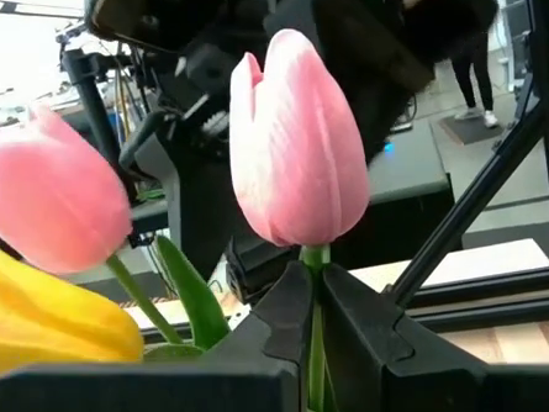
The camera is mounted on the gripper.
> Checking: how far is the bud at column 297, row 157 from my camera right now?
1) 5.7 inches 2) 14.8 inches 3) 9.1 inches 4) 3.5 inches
4)
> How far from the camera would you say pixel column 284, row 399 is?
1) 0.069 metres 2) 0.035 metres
2)
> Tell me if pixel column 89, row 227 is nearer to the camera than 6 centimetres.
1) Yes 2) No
2)
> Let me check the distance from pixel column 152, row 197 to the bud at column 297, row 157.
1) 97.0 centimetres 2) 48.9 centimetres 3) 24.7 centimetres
1)
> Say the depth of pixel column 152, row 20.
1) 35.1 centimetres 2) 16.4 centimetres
2)
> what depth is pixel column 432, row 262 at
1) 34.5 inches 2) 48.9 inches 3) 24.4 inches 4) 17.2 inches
4)
